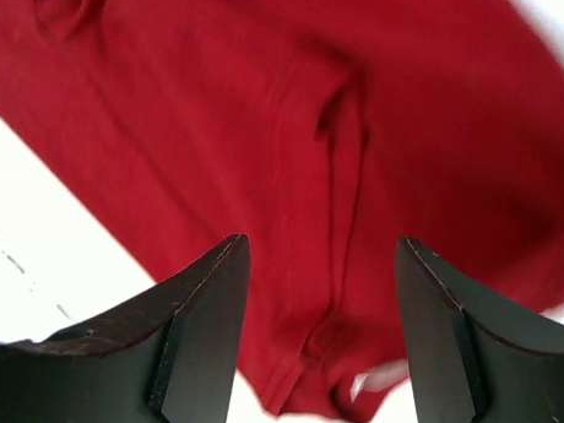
Operator: When you look at this photo, can you tell me which of the two, the spot at <32, 361> or the spot at <462, 66>, is positioned farther away from the camera that took it?
Robot: spot at <462, 66>
Operator: What distance is the spot at <345, 189> from the camera at (mm)? Number only.
Robot: 205
Operator: How far away from the viewer does the spot at <152, 351> sit (mm)? Number only.
Robot: 73
Operator: Estimate how far from the lens the spot at <326, 101> is. Give it in mm. Number only.
Robot: 180
Operator: How far away does the spot at <261, 271> sit from the point where this was shot (mm)? Number only.
Robot: 261
Operator: Tell me the distance between the spot at <261, 271> and the spot at <462, 66>. Give it in mm. Number only.
Robot: 149
